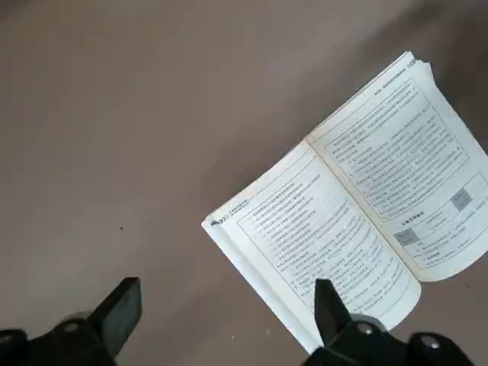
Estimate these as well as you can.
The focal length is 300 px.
- The text page @ [397, 145] - right of the hand or not?
- yes
- Using the camera on the wrist, should the hand be nudged up or down to point right at the text page @ [397, 145]?
- up
- Robot self-check: advance 0.088 m in gripper direction; still short of the book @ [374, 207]?
- yes
- Along the gripper's pointing direction, would the text page @ [397, 145] lie beyond a 0.29 m advance?
- no
